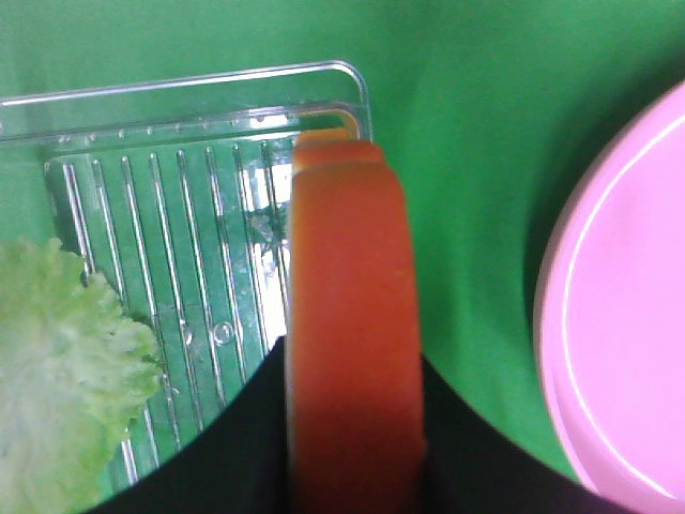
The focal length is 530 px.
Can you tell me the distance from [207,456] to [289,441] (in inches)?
0.46

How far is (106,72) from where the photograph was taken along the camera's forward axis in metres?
0.202

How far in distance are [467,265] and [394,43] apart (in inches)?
3.59

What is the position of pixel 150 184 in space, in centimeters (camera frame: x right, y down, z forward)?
(-7.5, -1.9, 21.0)

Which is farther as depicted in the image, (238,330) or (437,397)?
(238,330)

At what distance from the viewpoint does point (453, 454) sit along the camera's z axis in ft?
0.238

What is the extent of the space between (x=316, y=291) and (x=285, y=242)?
0.144 metres

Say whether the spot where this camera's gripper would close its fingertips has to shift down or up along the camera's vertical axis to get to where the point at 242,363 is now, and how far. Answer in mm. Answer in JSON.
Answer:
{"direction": "down", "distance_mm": 23}

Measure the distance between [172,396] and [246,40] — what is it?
14.9 centimetres

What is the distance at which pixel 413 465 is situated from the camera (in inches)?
2.77

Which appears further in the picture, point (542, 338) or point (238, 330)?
point (238, 330)

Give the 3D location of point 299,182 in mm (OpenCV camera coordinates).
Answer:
(-6, -8, 81)

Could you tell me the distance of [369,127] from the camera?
0.204 meters

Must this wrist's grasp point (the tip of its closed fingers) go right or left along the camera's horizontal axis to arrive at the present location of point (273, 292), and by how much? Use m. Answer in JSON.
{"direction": "left", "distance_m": 0.028}

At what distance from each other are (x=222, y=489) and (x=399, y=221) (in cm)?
4.1

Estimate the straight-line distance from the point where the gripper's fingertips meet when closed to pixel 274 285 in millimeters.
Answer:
100

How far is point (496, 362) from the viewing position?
22.3 cm

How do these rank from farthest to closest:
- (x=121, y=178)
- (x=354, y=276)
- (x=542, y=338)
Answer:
(x=121, y=178)
(x=542, y=338)
(x=354, y=276)

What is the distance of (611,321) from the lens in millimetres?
212

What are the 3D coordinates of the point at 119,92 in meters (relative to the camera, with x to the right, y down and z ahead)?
(-0.084, -0.054, 0.203)

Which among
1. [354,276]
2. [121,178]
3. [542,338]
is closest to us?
[354,276]

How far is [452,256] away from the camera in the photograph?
0.214 metres

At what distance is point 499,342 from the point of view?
8.72 inches

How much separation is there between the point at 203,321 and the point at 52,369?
56 millimetres

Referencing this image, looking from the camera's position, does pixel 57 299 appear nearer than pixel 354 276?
No

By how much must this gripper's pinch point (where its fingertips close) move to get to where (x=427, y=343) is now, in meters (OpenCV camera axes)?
(0.037, 0.014, 0.101)

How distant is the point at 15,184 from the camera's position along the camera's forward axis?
8.28 inches
